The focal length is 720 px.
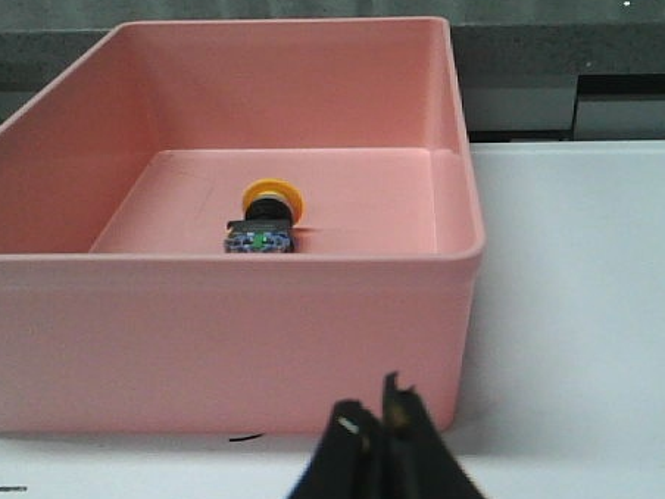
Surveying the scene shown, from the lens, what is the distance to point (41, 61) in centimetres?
57.7

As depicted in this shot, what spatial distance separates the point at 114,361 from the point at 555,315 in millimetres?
230

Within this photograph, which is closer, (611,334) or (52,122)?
(611,334)

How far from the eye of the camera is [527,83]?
1.845 ft

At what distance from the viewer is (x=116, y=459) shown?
1.059 ft

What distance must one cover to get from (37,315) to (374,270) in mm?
134

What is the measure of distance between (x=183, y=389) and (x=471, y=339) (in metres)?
0.152

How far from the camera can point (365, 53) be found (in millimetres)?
531

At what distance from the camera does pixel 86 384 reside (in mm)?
312

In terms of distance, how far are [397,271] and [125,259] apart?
10.0 cm

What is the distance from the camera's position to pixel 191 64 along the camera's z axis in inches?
21.53

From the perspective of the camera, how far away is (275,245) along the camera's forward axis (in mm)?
404

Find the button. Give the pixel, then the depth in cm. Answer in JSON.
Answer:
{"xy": [265, 221], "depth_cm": 42.2}

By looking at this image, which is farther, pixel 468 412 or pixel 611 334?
pixel 611 334

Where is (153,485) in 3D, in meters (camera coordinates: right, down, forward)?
(-0.075, 0.099, 0.311)

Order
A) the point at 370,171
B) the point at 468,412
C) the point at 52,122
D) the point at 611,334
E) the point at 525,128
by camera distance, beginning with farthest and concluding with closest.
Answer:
the point at 525,128 > the point at 370,171 > the point at 52,122 > the point at 611,334 > the point at 468,412

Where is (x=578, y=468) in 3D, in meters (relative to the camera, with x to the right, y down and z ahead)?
(0.104, 0.093, 0.302)

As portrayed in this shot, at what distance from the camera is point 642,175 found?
52.2cm
